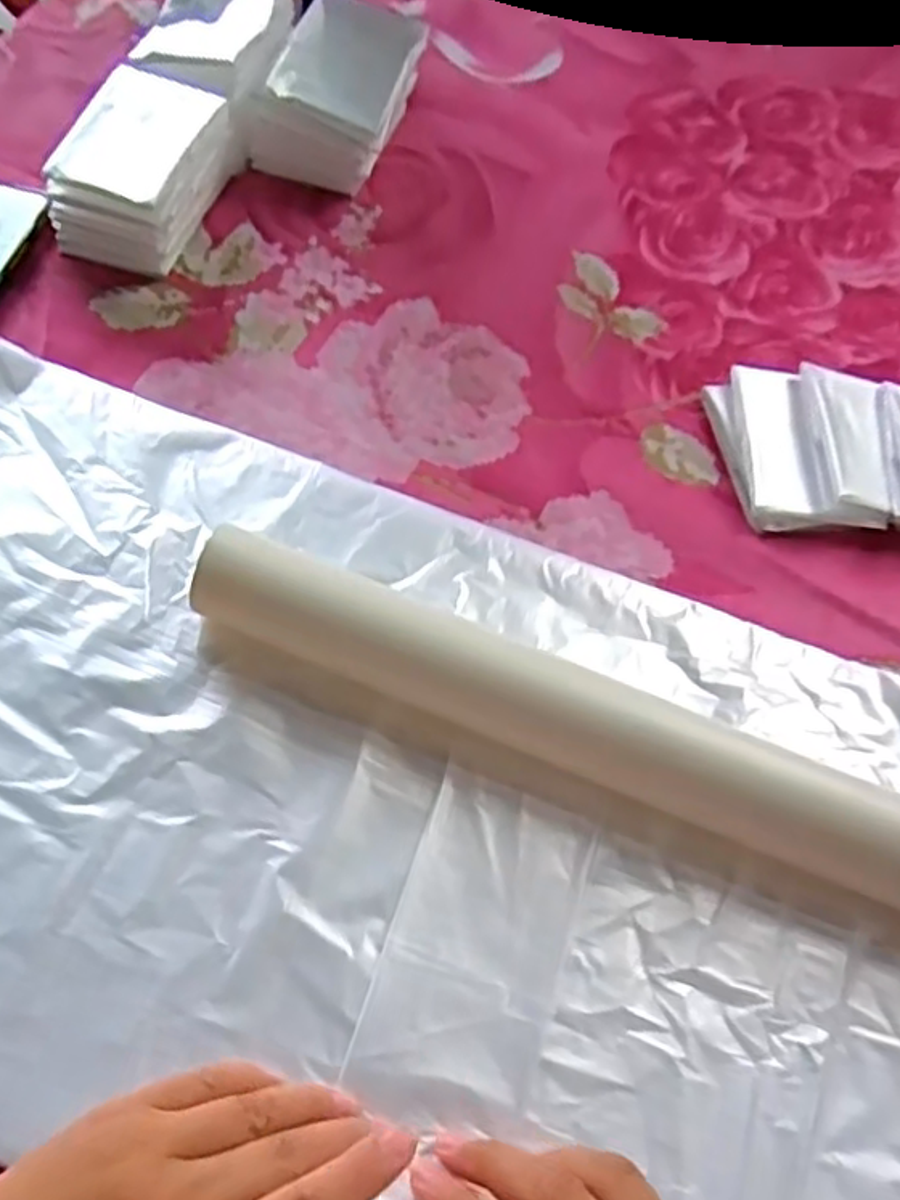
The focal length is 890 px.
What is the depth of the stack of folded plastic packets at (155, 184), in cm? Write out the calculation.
Opposite edges: (197, 89), (79, 258)
Actual size ≈ 10.9 cm
Apparent size = √((197 - 79)² + (258 - 89)²) = 206 px
Depth = focal length × actual size / apparent size = 890 × 10.9 / 206 = 47.1 cm
